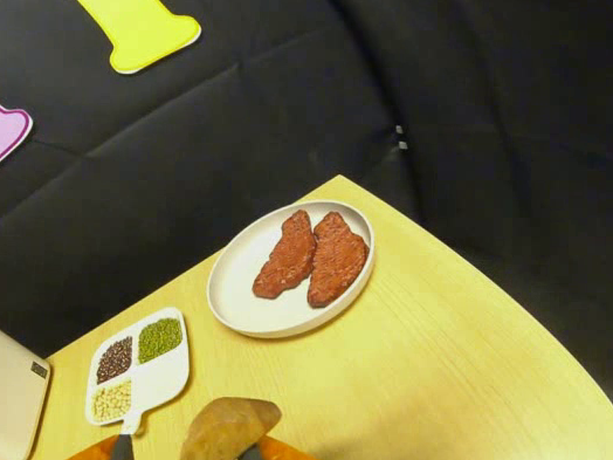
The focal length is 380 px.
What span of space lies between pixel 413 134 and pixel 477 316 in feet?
1.719

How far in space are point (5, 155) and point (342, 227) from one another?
51.6 cm

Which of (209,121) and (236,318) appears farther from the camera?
(209,121)

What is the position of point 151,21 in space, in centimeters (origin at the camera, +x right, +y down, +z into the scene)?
(-20.8, -39.2, 48.8)

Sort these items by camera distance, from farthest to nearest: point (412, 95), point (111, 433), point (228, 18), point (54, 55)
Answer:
point (412, 95)
point (228, 18)
point (54, 55)
point (111, 433)

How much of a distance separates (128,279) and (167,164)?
25.1cm

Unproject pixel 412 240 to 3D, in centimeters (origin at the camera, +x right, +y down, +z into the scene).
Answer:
(11.3, 1.0, 38.7)

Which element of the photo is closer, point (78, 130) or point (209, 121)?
point (78, 130)

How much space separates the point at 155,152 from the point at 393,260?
0.422 metres

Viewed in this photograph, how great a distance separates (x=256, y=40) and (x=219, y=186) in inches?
12.15

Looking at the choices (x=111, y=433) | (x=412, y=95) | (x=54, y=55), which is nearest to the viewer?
(x=111, y=433)

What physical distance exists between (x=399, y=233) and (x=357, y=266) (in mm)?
75

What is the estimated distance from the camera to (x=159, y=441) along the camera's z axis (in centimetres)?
29.5

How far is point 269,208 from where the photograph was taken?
2.336 feet

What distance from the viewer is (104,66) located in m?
0.480

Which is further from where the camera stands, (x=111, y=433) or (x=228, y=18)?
(x=228, y=18)

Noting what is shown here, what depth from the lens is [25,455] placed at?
30.5 centimetres

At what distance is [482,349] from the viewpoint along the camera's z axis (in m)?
0.261

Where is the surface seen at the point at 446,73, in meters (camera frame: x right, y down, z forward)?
(0.269, -0.308, 0.580)

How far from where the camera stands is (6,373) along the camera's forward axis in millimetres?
361

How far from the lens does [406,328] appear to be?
1.012ft

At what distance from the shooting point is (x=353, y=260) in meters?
0.371

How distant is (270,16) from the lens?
1.887 feet
